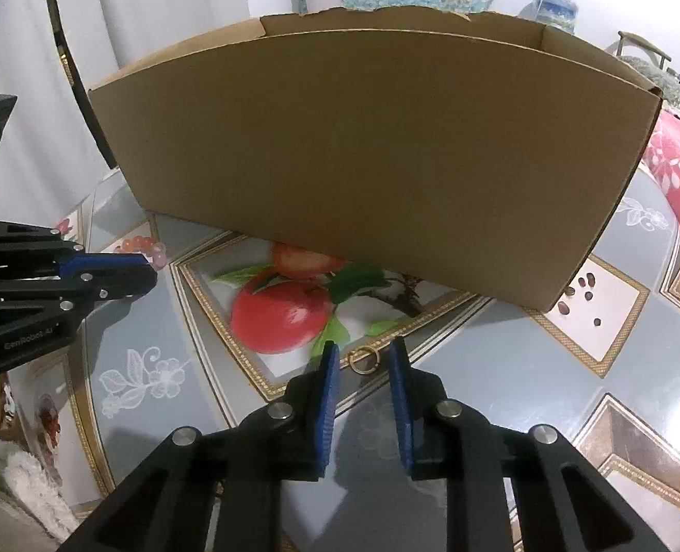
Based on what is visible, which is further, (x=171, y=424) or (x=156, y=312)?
(x=156, y=312)

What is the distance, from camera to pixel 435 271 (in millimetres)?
143

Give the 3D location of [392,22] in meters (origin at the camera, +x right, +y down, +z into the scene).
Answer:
(0.045, -0.235, 0.221)

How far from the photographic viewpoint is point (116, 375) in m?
0.13

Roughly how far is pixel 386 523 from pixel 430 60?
0.488ft

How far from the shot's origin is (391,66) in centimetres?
7.5

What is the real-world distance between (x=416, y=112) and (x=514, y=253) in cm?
6.8

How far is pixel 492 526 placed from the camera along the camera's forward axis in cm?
3.9

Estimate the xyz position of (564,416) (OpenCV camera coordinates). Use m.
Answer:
(0.093, 0.060, 0.098)

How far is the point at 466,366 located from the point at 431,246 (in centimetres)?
5.4

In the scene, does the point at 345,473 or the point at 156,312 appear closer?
the point at 345,473

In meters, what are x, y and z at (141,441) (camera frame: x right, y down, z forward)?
(-0.094, 0.076, 0.111)

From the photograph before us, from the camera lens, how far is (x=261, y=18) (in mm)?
256

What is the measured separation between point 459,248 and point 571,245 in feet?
0.15

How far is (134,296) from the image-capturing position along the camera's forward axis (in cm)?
16.8

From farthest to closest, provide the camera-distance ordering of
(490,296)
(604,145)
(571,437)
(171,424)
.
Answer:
1. (490,296)
2. (171,424)
3. (571,437)
4. (604,145)

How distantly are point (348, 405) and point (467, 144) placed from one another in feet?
0.34

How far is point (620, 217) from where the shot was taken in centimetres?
15.1

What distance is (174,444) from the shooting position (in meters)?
0.06

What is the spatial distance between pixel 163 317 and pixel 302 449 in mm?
128

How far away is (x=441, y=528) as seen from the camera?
0.08 metres

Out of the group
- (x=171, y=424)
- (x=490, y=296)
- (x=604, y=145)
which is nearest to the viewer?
(x=604, y=145)

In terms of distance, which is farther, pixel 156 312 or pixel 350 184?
pixel 156 312
